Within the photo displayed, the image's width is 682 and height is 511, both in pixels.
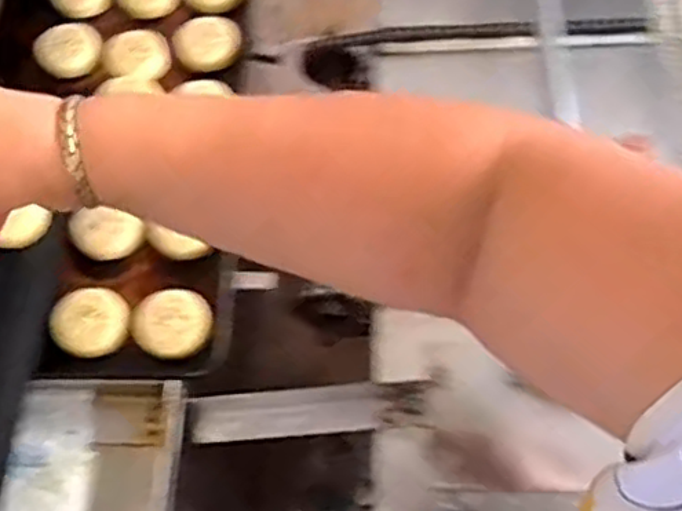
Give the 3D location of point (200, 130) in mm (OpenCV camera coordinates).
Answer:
(-68, -61, 390)

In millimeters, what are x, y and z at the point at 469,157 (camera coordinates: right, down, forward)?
(56, -43, 360)

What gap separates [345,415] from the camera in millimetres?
851

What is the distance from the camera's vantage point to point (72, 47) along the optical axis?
3.386 feet

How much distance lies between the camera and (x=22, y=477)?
82.2cm

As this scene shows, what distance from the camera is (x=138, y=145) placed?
394 millimetres

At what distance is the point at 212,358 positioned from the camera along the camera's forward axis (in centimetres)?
85.8

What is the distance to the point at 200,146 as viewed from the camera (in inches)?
15.37

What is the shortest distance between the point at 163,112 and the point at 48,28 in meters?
0.747

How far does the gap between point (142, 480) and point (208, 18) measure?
0.566m

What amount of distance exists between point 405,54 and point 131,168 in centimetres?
68.1

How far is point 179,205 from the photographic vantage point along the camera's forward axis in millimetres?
407

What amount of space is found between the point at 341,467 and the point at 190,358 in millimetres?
565

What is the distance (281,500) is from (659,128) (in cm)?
87.3

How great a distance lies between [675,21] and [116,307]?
2.020ft

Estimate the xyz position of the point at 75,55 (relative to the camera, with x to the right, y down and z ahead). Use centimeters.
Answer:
(-34.1, -25.7, 103.1)

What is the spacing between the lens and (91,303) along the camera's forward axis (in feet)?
2.876

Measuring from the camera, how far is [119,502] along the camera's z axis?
0.831 m
